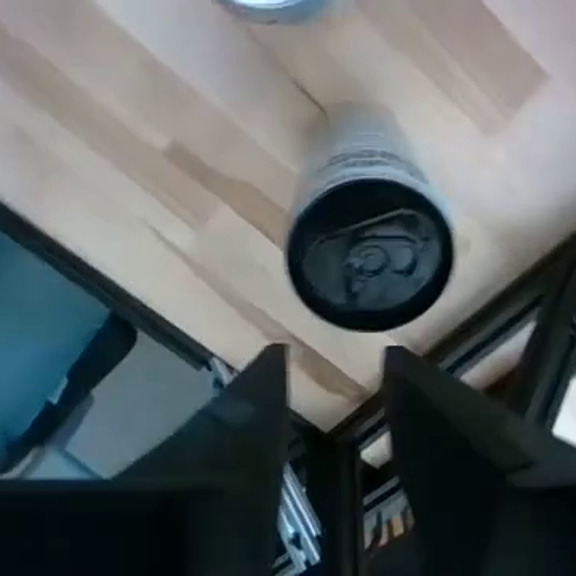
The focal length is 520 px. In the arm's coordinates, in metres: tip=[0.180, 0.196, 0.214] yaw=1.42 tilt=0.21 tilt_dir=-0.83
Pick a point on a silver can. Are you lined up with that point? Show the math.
Silver can: pixel (362, 240)
Where the gripper would land: (360, 227)
Error right in the image ≈ 0.001 m
Error up in the image ≈ -0.004 m
Image right, in the arm's axes = (cos(yaw), sin(yaw)) = (cos(1.42), sin(1.42)) = (0.150, 0.989)
Image up, in the arm's axes = (-sin(yaw), cos(yaw)) = (-0.989, 0.150)
Move = error right · image right + error up · image up = 0.001 · (0.150, 0.989) + (-0.004) · (-0.989, 0.150) = (0.004, 0.000) m
Target = tip + move = (0.180, 0.196) + (0.004, 0.000) = (0.184, 0.196) m
Distance to move = √(0.004² + 0.000²) = 0.004 m
Lined up (within 0.02 m)? 0.004 < 0.02, so yes
